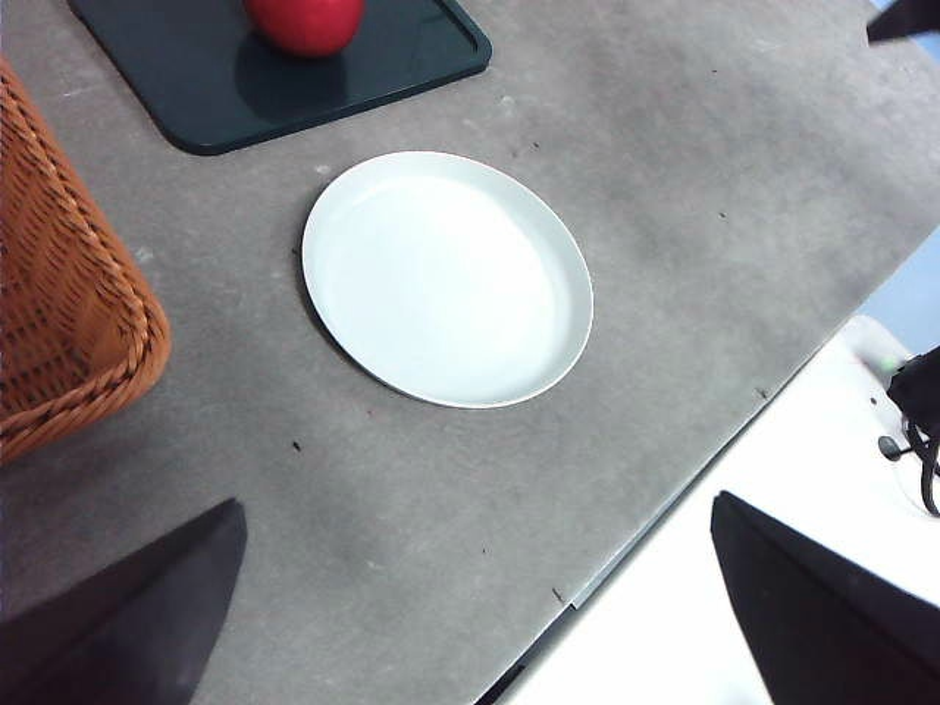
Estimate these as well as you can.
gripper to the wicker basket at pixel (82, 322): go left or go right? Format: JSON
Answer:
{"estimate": "left"}
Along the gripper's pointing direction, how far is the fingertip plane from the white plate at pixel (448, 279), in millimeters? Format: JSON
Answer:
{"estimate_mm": 311}
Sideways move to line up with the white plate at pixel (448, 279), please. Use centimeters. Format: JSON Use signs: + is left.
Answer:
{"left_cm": 2.2}
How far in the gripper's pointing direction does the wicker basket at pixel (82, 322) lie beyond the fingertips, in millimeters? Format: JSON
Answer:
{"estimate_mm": 192}
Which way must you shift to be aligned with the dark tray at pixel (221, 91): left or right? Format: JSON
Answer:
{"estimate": "left"}
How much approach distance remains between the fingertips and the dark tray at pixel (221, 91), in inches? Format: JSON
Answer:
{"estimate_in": 14.1}
